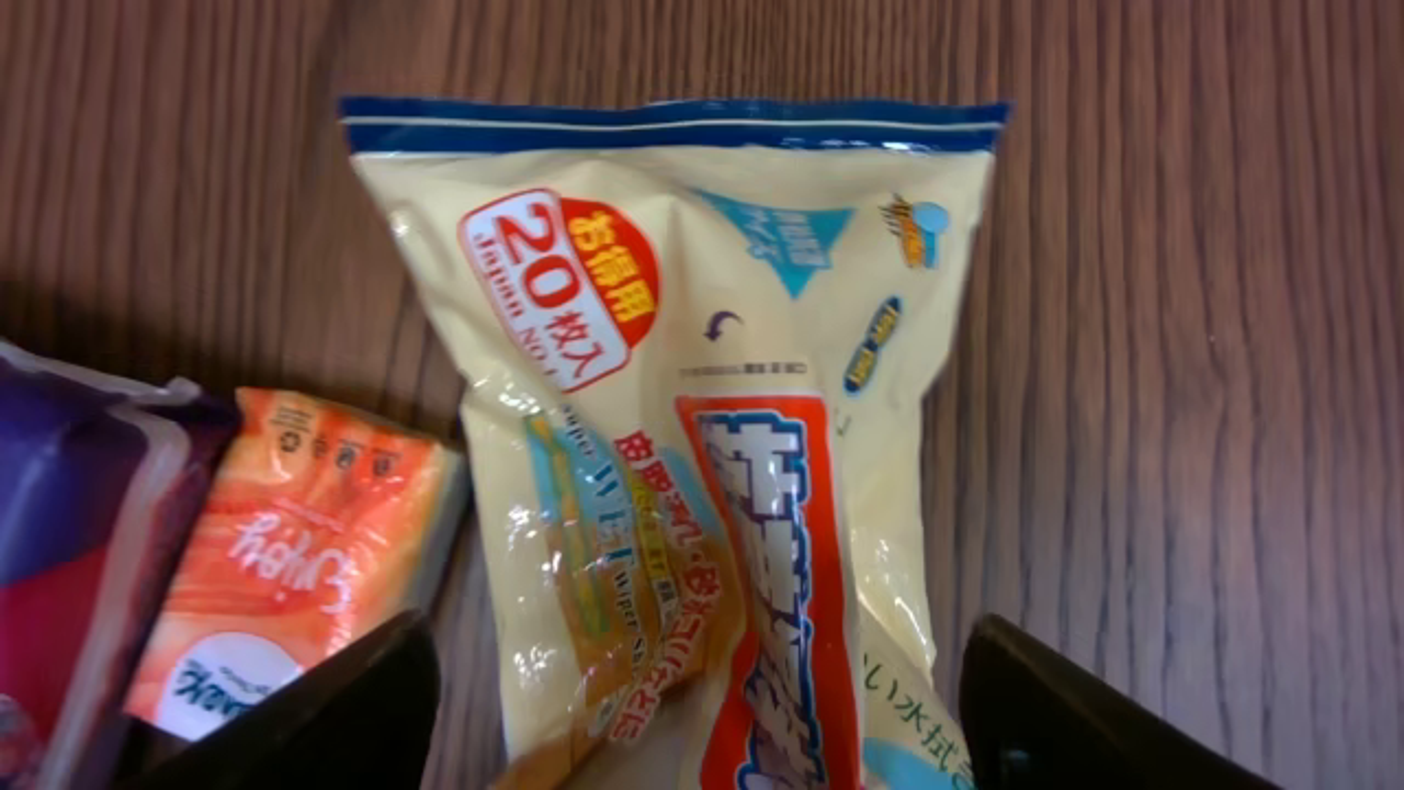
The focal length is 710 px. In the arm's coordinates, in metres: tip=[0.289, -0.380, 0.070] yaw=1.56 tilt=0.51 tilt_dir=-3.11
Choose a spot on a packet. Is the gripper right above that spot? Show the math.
Packet: pixel (338, 494)
Spot straight below the gripper: (704, 561)
Gap right in the image ≈ -0.080 m
Gap up in the image ≈ 0.017 m
Image right, in the arm's axes = (cos(yaw), sin(yaw)) = (cos(1.56), sin(1.56)) = (0.011, 1.000)
Image up, in the arm's axes = (-sin(yaw), cos(yaw)) = (-1.000, 0.011)
Move = gap right * image right + gap up * image up = -0.080 * (0.011, 1.000) + 0.017 * (-1.000, 0.011) = (-0.018, -0.080) m
Target = tip + move = (0.289, -0.380) + (-0.018, -0.080) = (0.271, -0.460) m
Length of the move = sqrt((-0.018)^2 + (-0.080)^2) = 0.082 m
Lined up (within 0.02 m)? 0.082 >= 0.02, so no
